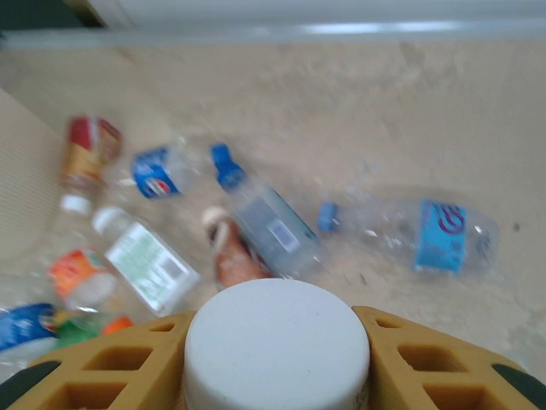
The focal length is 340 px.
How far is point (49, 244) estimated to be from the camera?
17.93 inches

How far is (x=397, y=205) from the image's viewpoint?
0.373 meters

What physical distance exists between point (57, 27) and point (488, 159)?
0.815m

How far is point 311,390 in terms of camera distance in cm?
6.0

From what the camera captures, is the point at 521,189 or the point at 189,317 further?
the point at 521,189

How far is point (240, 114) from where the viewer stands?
1.532 ft

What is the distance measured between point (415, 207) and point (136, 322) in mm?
344

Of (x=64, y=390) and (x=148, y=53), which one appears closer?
(x=64, y=390)

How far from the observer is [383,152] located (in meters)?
0.400

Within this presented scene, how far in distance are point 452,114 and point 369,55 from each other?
138 millimetres

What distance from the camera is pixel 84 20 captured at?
2.231 ft

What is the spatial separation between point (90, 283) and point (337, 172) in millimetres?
307

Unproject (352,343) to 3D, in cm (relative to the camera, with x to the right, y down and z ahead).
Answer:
(1.7, 3.0, 7.1)

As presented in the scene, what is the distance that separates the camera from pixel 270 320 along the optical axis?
75 mm

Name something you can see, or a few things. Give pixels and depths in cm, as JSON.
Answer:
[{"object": "white cap", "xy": [278, 347], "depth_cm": 6.9}]

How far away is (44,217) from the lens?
456 millimetres

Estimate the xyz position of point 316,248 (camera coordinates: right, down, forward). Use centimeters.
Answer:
(4.4, 4.5, 32.7)

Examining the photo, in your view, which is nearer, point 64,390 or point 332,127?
point 64,390
